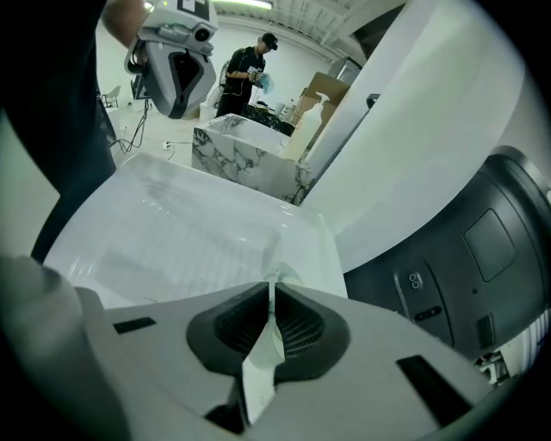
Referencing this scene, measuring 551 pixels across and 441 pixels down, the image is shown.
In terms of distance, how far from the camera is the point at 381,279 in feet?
1.153

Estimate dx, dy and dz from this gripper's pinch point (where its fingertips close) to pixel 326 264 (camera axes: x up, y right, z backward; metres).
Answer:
(-0.031, 0.098, -0.113)

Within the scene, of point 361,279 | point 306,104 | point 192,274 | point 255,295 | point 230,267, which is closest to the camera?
point 255,295

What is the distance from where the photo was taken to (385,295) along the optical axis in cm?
32.2

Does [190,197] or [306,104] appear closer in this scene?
[190,197]

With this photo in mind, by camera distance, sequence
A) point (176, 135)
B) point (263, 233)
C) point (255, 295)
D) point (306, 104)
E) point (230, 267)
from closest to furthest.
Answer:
1. point (255, 295)
2. point (230, 267)
3. point (263, 233)
4. point (306, 104)
5. point (176, 135)

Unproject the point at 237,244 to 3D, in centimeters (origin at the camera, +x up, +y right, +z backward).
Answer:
(-4.9, -7.4, -24.0)

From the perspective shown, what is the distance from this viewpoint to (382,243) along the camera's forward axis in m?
0.304

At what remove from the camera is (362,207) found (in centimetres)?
22.0

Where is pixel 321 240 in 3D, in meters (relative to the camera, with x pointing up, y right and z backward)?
(-0.046, 0.093, -0.256)

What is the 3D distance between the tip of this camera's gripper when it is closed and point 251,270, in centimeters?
13.1

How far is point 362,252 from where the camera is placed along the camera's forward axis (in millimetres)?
337

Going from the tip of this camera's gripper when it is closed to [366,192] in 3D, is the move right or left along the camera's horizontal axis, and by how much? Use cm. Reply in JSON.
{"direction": "right", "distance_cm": 18.0}

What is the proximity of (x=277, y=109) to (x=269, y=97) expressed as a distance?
0.730m

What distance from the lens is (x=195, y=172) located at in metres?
0.230

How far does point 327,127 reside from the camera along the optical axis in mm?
910

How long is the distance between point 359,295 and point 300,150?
2.042 ft

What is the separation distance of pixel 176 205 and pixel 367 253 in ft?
1.628

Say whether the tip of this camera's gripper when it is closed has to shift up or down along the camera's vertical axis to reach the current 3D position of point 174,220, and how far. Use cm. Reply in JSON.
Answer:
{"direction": "up", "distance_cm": 5.0}

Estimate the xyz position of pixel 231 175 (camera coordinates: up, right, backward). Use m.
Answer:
(0.173, -0.181, -0.494)

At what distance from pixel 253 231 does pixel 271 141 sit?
703mm

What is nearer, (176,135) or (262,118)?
(262,118)

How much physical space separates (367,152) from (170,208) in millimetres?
408

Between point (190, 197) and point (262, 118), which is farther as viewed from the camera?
point (262, 118)

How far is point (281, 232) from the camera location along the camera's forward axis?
24.1cm

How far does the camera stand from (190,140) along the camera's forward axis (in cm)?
165.4

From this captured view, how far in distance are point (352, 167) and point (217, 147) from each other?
0.433 meters
